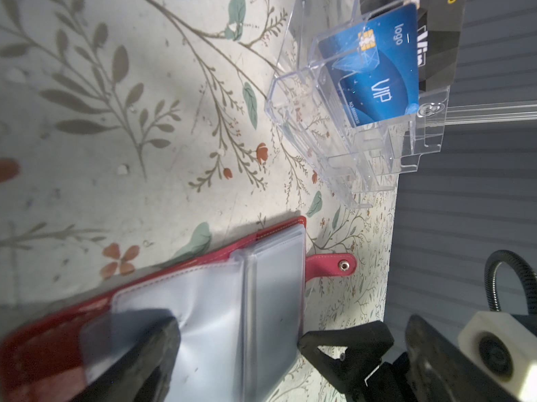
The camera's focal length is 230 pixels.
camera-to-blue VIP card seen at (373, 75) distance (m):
0.155
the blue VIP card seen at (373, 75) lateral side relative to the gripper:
right
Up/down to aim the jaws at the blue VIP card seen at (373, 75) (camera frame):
up
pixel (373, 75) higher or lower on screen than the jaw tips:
higher
